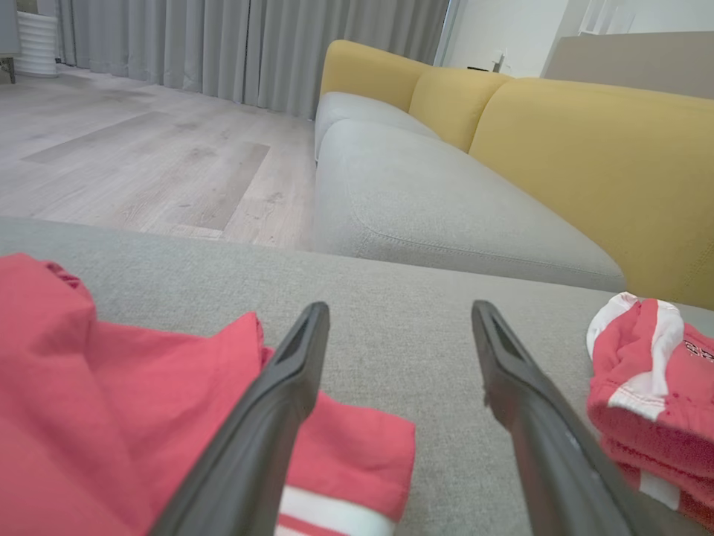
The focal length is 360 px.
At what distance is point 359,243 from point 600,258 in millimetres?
460

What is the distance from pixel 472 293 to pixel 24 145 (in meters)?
1.74

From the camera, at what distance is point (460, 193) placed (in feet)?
2.30

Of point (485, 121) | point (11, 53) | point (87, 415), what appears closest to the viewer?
point (87, 415)

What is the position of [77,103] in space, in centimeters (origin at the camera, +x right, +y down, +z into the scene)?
(-145.8, -86.0, 205.0)

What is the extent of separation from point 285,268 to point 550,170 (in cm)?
93.5

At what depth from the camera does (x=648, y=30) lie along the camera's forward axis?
1329mm

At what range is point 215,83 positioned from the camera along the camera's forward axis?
313.6 cm

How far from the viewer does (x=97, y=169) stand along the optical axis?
1344 millimetres

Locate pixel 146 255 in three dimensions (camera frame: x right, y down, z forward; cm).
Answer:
(-15.5, -0.9, 28.7)

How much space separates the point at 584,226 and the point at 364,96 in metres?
2.08

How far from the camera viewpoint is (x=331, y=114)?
1.68 m

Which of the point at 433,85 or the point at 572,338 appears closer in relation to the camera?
the point at 572,338

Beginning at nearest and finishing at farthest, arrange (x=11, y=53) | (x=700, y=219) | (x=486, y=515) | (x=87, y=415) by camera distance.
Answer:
1. (x=87, y=415)
2. (x=486, y=515)
3. (x=700, y=219)
4. (x=11, y=53)

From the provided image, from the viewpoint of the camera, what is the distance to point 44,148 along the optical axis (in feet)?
4.63

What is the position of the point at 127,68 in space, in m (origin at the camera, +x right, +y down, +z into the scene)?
(-1.775, -1.553, 3.027)

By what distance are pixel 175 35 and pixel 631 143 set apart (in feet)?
10.97

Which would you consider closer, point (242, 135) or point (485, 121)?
point (485, 121)

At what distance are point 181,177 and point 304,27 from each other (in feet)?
7.34

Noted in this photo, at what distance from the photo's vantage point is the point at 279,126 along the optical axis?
8.789 ft

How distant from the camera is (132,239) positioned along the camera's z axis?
1.006 feet

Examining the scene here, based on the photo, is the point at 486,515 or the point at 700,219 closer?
the point at 486,515

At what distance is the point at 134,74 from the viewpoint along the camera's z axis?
10.011 feet
